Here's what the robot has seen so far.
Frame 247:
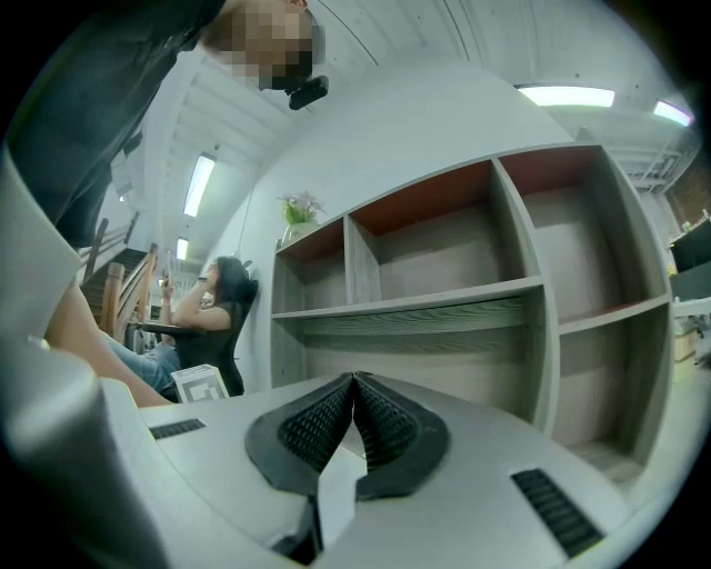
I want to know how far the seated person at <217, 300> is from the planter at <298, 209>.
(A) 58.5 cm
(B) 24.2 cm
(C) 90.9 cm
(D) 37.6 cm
A

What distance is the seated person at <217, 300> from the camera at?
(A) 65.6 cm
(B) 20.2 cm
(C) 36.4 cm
A

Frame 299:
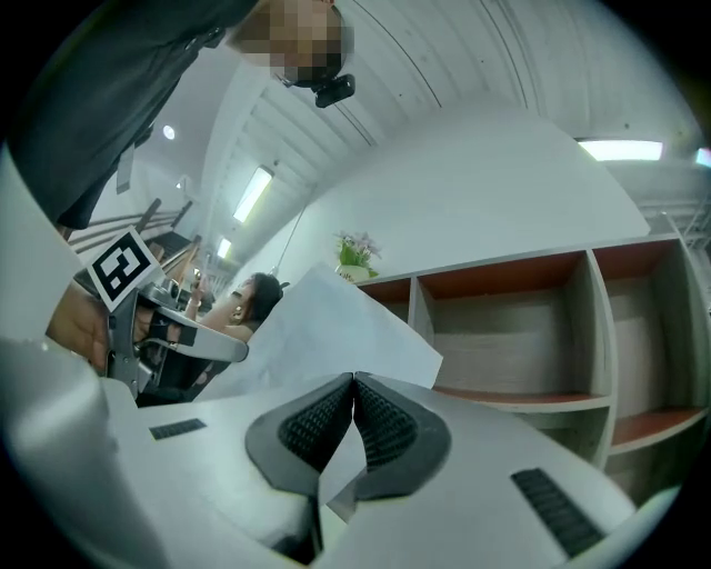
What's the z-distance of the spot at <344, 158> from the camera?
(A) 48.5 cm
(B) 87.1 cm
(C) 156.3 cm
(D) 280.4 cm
C

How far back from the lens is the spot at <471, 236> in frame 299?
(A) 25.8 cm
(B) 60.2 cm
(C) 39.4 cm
C

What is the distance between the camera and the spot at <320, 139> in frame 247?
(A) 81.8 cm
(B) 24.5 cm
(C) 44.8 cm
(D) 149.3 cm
A

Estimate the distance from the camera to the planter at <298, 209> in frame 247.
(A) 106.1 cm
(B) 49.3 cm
B

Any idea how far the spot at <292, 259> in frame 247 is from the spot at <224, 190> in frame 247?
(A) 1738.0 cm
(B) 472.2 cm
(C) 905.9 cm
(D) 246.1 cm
D

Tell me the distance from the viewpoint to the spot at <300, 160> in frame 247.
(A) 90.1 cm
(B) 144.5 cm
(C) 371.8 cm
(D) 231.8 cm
A

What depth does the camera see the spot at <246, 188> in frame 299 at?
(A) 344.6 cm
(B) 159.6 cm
B

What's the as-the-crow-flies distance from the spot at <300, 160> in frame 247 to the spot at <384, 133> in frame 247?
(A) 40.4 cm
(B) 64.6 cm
B

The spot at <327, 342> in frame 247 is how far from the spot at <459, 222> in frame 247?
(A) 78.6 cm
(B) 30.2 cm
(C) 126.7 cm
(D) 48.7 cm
D

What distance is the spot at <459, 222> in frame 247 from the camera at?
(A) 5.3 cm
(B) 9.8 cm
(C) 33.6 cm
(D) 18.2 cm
C

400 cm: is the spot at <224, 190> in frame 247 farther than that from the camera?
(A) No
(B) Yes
A

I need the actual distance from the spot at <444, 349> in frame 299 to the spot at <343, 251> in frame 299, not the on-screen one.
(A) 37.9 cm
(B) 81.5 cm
A

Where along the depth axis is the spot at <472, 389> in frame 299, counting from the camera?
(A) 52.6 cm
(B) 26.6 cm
B

